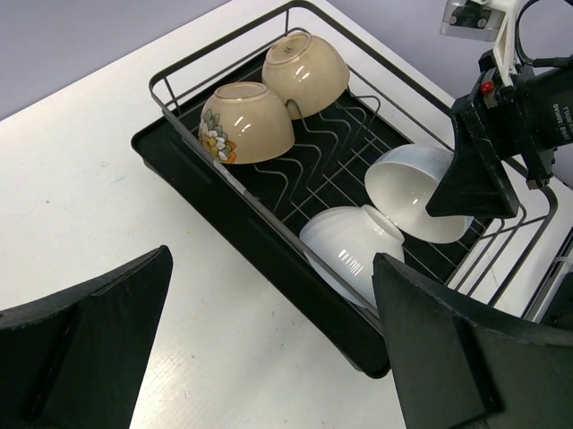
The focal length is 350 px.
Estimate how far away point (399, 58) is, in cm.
64.1
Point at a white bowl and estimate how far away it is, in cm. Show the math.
Pixel: (403, 180)
Edge pixels: (401, 146), (430, 241)
Apparent size = √((430 − 401)² + (241 − 146)²) = 99 px
True size ≈ 10.3 cm
Distance = focal length × true size / apparent size = 350 × 10.3 / 99 = 36.4 cm
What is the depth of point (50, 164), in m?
0.46
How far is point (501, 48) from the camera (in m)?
0.24
